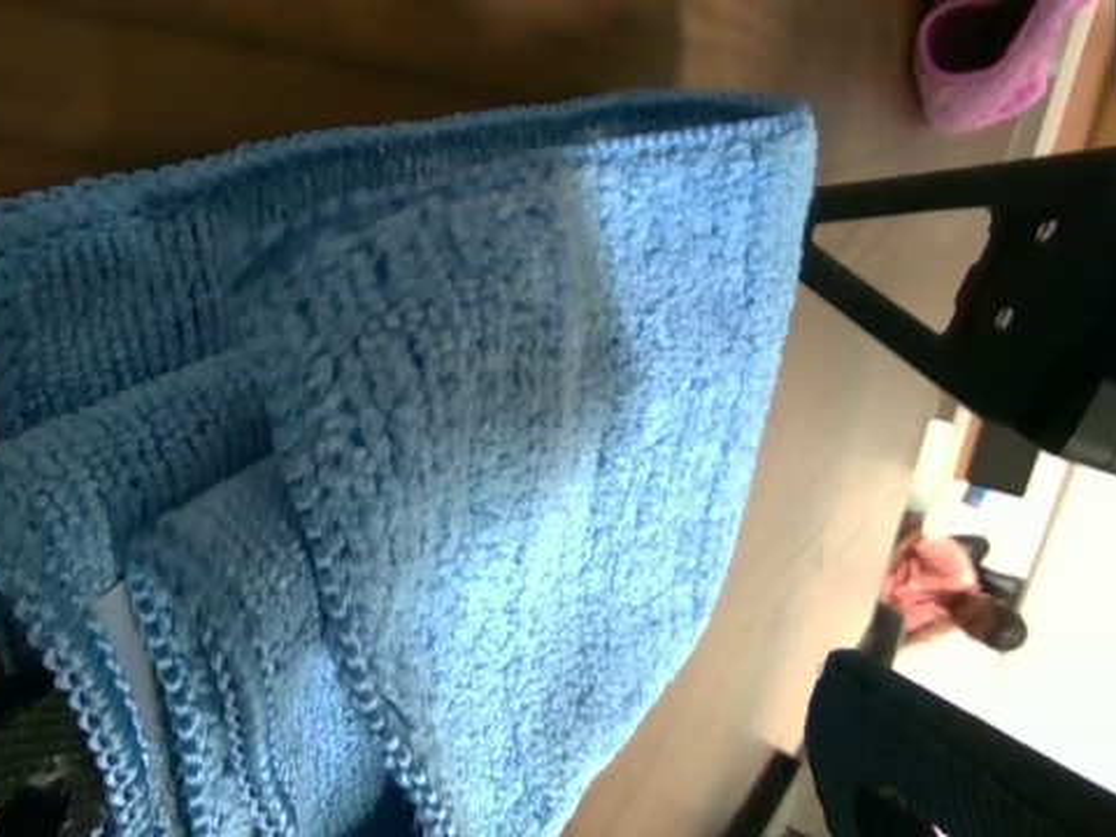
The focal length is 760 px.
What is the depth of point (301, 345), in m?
0.081
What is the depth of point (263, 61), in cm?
9.5
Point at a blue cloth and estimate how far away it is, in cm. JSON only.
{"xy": [375, 352], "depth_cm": 8.4}
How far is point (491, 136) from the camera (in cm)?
12.0
